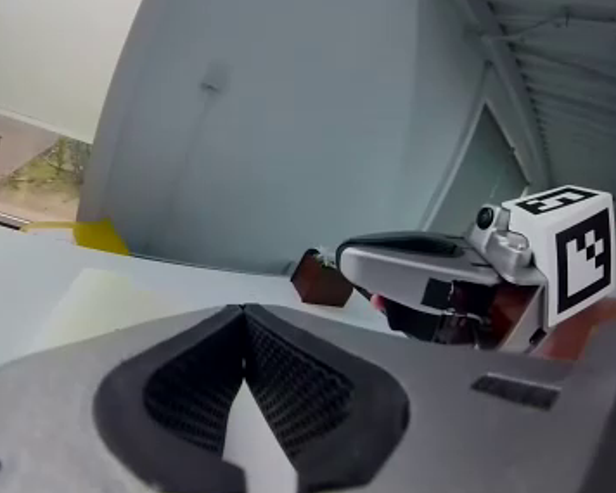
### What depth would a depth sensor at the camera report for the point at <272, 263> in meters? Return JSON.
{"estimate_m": 1.51}

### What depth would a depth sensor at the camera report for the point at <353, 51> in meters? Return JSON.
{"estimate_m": 1.07}

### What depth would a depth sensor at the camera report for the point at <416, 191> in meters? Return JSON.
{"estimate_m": 1.94}

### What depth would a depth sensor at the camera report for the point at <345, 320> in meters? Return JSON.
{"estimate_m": 0.79}

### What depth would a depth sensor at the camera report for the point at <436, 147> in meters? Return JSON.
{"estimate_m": 1.83}

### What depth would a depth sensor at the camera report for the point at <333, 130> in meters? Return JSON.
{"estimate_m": 1.24}

